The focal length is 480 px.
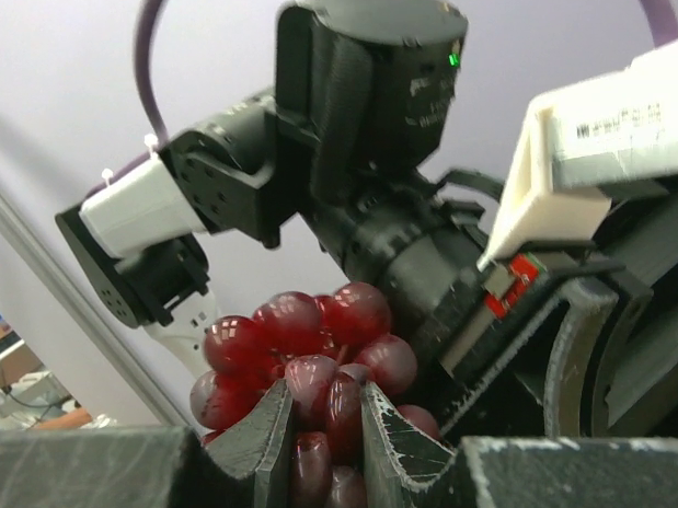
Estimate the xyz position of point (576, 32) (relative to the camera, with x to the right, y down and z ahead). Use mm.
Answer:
(350, -326, 698)

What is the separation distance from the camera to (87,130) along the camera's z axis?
0.690m

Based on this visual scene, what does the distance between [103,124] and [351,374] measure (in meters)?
0.691

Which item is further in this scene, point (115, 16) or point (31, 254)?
point (31, 254)

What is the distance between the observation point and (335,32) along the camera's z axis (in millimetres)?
157

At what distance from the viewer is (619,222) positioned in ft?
1.383

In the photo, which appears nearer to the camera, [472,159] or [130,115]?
[130,115]

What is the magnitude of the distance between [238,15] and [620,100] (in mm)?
662

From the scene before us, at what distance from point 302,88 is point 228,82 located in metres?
0.560

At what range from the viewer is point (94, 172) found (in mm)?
708

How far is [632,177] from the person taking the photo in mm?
126

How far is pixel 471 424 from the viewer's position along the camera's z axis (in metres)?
0.173

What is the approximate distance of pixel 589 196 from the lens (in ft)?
0.468

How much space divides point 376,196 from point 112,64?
616mm

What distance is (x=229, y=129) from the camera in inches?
9.18

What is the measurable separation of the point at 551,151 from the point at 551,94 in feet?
0.057

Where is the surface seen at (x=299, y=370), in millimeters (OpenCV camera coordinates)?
(-10, 30, 121)

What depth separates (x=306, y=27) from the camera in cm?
17.5

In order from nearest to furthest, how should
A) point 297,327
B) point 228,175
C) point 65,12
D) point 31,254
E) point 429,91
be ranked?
1. point 297,327
2. point 429,91
3. point 228,175
4. point 65,12
5. point 31,254

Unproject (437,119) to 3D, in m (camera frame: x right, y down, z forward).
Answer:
(0.038, -0.051, 0.182)

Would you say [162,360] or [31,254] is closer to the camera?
[31,254]

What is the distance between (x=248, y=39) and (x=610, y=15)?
531 mm

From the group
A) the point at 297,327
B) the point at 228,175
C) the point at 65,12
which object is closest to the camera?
the point at 297,327
